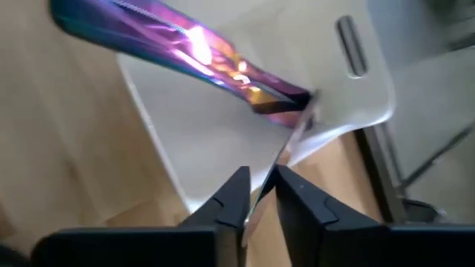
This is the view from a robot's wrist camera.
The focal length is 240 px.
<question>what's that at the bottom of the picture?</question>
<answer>the black gripper</answer>
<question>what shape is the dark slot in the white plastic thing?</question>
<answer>long and narrow with rounded ends</answer>
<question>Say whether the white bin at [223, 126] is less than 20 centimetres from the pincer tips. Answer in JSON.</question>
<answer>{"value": true}</answer>
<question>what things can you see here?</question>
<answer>a shiny multicolored utensil, a white plastic bin or board, black gripper fingers, a wooden surface</answer>
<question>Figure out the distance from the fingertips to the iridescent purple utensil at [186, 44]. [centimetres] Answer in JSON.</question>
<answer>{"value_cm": 7.6}</answer>
